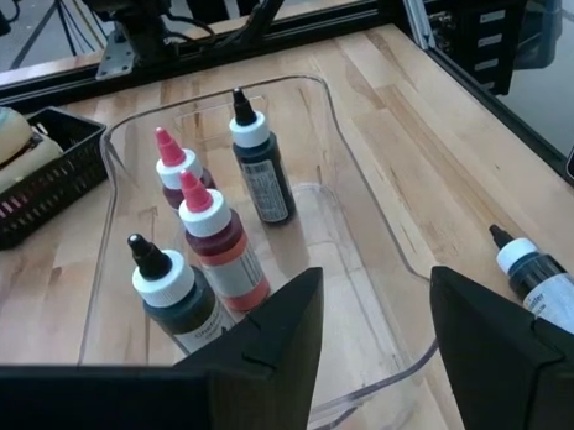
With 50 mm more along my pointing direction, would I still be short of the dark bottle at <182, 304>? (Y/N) Y
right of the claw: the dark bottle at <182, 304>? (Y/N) N
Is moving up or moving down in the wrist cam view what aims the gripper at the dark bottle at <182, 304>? Looks like down.
